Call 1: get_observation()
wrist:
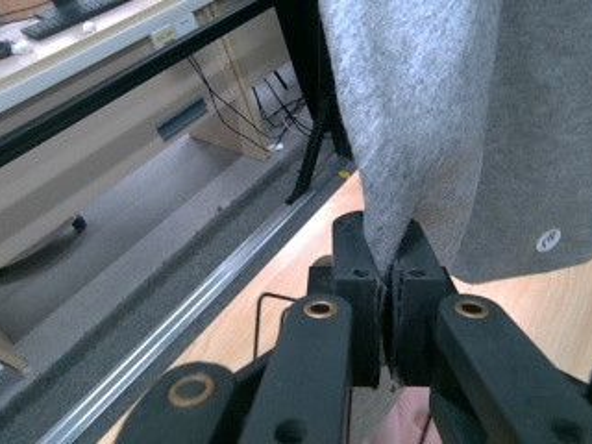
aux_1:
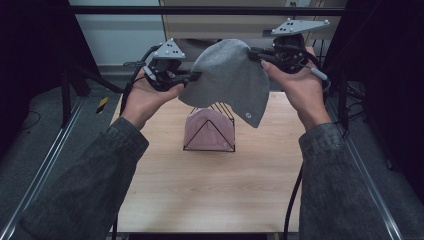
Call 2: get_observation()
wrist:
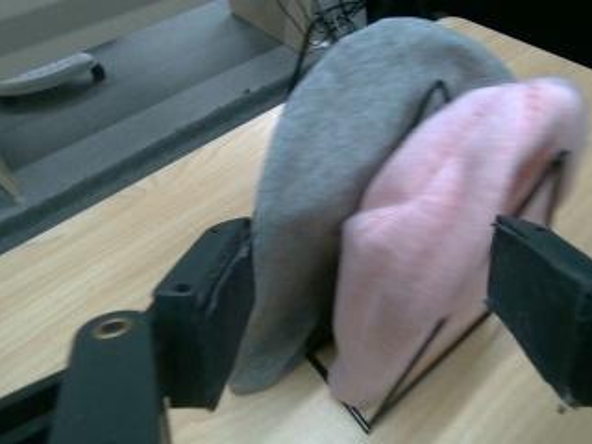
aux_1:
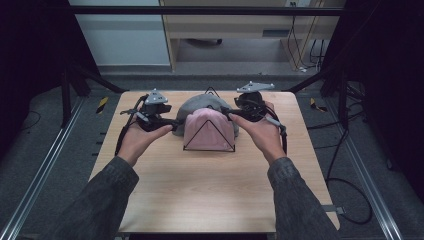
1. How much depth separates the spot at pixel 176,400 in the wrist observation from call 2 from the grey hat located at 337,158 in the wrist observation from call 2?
0.101 metres.
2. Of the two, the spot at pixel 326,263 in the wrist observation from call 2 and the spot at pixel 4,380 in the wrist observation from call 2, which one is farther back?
The spot at pixel 4,380 in the wrist observation from call 2.
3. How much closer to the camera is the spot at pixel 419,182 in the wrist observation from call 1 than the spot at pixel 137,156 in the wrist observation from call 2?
1.270 metres.
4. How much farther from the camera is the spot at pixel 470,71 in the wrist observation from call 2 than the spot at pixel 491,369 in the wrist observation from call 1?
0.145 metres.
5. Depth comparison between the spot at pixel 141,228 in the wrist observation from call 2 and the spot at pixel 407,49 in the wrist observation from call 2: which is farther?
The spot at pixel 141,228 in the wrist observation from call 2.
